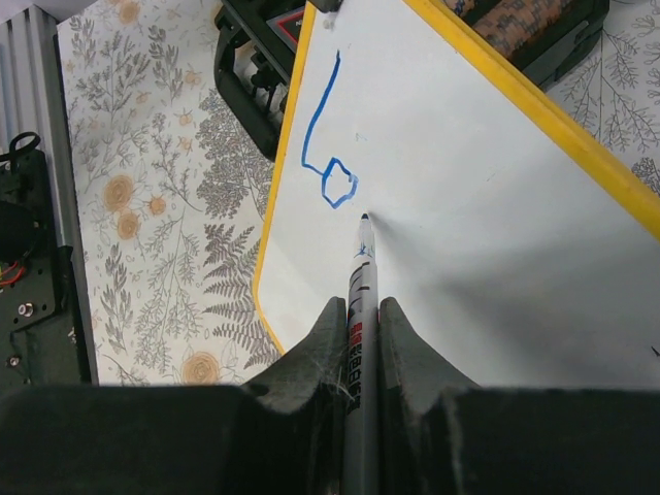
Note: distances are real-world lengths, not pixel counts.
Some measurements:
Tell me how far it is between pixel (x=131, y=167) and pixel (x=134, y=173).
9 millimetres
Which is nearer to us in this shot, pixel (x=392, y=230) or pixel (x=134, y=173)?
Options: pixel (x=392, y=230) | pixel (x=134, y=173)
pixel (x=392, y=230)
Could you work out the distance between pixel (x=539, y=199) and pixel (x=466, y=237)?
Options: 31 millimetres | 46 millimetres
31 millimetres
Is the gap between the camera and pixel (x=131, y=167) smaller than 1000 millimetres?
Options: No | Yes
Yes
